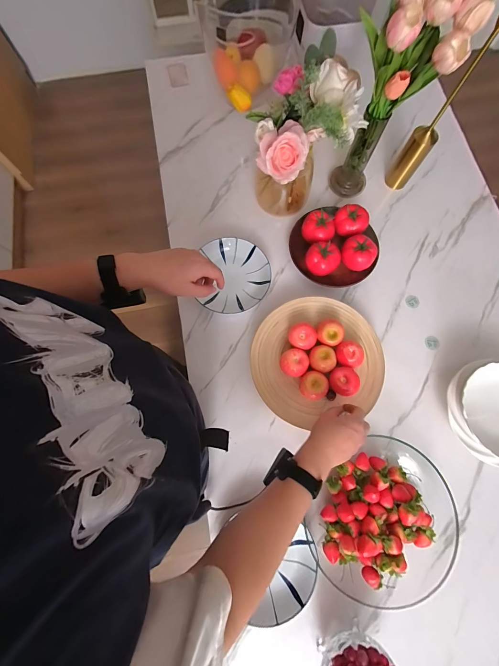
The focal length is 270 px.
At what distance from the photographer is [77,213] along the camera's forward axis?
5.851 ft

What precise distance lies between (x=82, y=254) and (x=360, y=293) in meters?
1.968

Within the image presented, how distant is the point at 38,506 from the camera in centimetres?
16.0

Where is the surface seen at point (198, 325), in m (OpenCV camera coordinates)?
(-0.125, -0.018, 0.667)

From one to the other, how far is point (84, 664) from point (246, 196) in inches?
32.99

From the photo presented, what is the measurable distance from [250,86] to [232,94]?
0.458 meters

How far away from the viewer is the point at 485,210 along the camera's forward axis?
0.763 metres

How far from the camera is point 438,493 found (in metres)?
0.592

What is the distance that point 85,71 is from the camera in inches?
72.10

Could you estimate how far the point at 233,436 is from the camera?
0.610 metres

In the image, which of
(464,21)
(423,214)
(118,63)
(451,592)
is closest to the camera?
(464,21)

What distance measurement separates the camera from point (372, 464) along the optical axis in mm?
563

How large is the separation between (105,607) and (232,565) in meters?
0.234

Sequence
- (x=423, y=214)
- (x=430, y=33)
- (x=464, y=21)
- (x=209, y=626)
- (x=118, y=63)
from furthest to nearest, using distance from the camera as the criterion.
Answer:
(x=118, y=63) → (x=423, y=214) → (x=430, y=33) → (x=464, y=21) → (x=209, y=626)

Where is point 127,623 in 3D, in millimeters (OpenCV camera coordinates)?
(-81, 192, 182)

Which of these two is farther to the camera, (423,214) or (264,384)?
(423,214)

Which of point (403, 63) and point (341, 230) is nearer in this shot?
point (403, 63)

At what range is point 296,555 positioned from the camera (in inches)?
21.52

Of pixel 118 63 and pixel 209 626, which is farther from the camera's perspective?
pixel 118 63

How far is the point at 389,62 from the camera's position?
1.564 feet

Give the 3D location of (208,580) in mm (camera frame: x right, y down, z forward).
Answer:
(-43, 257, 285)

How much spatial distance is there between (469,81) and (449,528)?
2461 mm

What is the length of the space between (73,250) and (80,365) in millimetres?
2054
